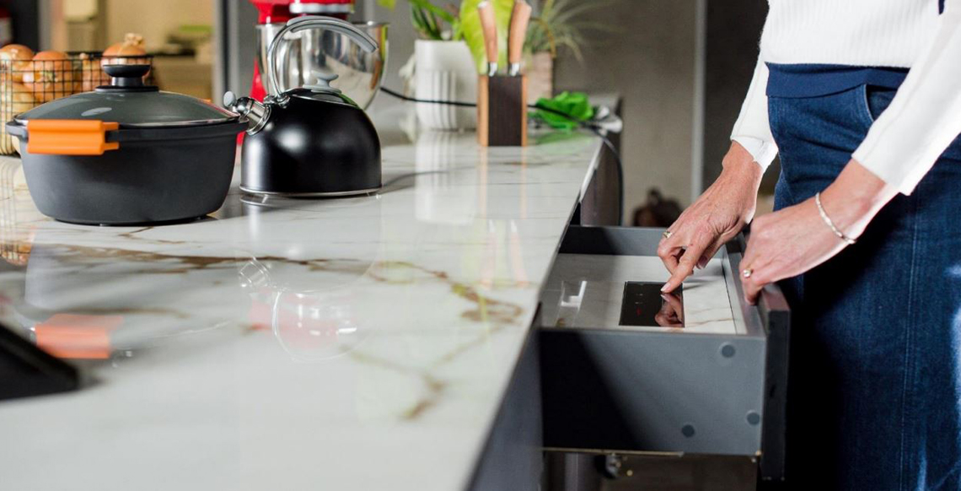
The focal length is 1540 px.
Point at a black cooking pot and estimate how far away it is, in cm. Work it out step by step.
Position in the image: (128, 153)
Edge pixels: (20, 153), (235, 153)
Span in the image = 235 - 20 = 215 px
Actual span ≈ 26.3 cm
Distance = focal length · actual span / span in the image = 1540 · 26.3 / 215 = 188.4 cm
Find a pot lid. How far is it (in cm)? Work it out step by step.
Position in the image: (131, 105)
Edge pixels: (16, 116), (238, 116)
Span in the image = 238 - 16 = 222 px
Actual span ≈ 26.8 cm
Distance = focal length · actual span / span in the image = 1540 · 26.8 / 222 = 185.9 cm
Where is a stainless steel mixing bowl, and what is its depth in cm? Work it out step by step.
Position in the image: (328, 60)
Edge pixels: (260, 51), (386, 67)
Span in the image = √((386 - 260)² + (67 - 51)²) = 127 px
Actual span ≈ 22.7 cm
Distance = focal length · actual span / span in the image = 1540 · 22.7 / 127 = 275.3 cm
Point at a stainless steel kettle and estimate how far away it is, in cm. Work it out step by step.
Position in the image: (308, 132)
Edge pixels: (308, 195), (310, 16)
Span in the image = √((310 - 308)² + (195 - 16)²) = 179 px
Actual span ≈ 24.7 cm
Distance = focal length · actual span / span in the image = 1540 · 24.7 / 179 = 212.5 cm
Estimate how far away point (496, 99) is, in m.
2.864
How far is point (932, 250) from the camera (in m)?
1.751
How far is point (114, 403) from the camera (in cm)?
134.6
